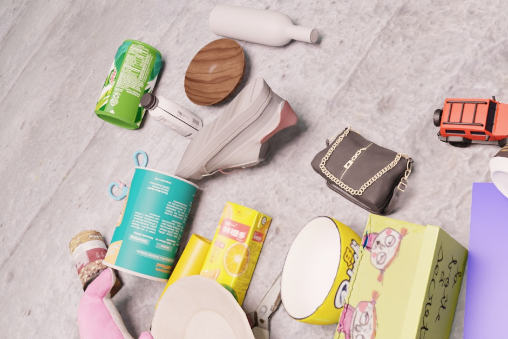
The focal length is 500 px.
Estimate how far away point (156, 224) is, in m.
0.68
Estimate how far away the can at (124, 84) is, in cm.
88.8
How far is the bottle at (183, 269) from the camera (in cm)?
69.1
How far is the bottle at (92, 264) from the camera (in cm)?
79.9
